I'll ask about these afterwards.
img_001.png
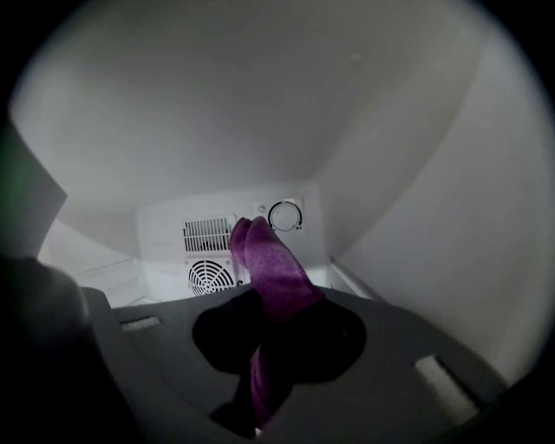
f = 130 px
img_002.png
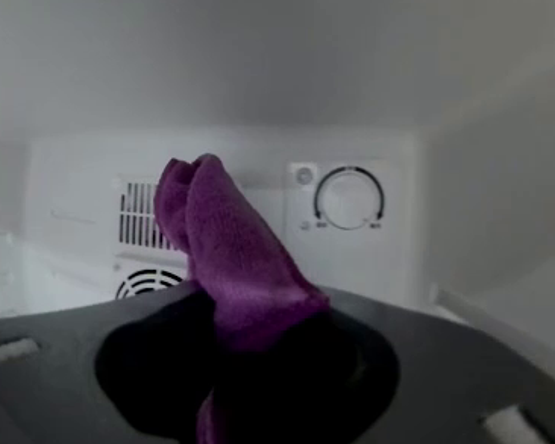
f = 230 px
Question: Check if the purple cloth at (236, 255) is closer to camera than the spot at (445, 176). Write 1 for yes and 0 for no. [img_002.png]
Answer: 1

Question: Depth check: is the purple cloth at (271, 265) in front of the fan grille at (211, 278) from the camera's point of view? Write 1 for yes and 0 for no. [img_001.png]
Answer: 1

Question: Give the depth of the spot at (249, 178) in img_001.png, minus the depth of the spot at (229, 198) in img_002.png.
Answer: 1.7 in

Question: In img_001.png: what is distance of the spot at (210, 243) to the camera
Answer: approx. 6.7 in

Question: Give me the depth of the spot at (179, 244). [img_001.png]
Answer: approx. 6.8 in

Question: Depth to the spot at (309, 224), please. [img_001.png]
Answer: approx. 6.4 in

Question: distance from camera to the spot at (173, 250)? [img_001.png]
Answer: approx. 6.8 in

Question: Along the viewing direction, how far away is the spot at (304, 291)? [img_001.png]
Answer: approx. 3.0 in

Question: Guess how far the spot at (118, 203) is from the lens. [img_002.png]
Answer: approx. 5.5 in

